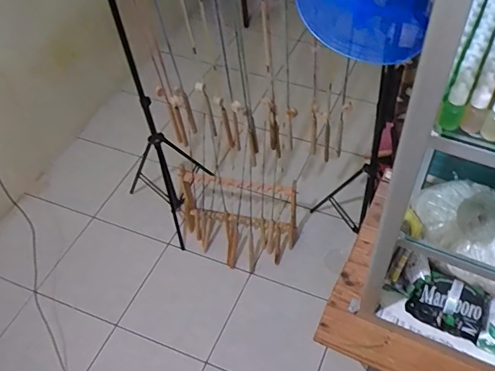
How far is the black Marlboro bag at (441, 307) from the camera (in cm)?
78.6
